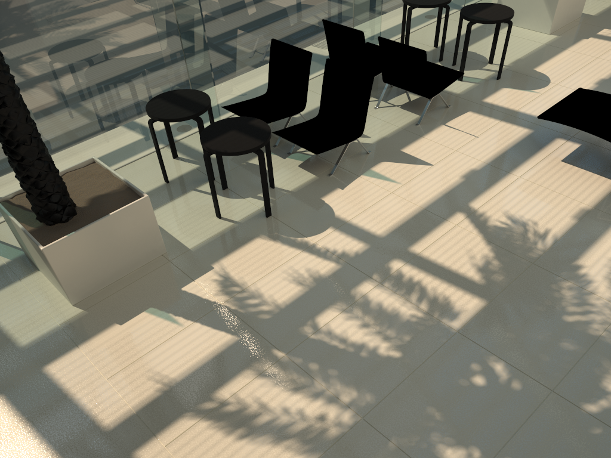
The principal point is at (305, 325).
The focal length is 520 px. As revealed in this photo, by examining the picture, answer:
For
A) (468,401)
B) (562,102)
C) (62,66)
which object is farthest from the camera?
(562,102)

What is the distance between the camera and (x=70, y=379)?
160 inches

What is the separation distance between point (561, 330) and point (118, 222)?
379cm

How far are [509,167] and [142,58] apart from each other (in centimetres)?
417

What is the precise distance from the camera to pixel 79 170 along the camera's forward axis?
496 centimetres

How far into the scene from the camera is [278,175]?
230 inches

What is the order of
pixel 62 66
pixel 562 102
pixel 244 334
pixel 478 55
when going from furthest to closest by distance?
pixel 478 55 > pixel 562 102 > pixel 62 66 > pixel 244 334

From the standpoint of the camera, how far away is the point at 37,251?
432 cm

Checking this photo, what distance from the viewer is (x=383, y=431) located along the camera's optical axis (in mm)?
3618

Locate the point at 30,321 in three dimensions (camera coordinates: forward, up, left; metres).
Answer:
(4.51, 0.04, 2.39)

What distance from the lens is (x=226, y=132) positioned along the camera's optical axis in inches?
196

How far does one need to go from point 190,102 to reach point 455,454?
4372 mm

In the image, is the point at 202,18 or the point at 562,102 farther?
the point at 562,102

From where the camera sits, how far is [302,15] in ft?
22.3

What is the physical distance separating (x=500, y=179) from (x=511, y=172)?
0.62 feet

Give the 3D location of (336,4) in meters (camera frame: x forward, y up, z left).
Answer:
(7.09, 4.38, -0.43)

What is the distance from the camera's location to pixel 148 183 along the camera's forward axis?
5.87 m

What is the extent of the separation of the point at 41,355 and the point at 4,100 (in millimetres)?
1917

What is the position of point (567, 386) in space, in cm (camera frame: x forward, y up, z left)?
(379, -44, -191)

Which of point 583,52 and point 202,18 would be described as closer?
point 202,18

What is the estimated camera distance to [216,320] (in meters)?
4.41

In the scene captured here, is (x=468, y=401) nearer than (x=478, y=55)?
Yes

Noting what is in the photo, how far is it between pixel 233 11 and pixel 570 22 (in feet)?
18.8
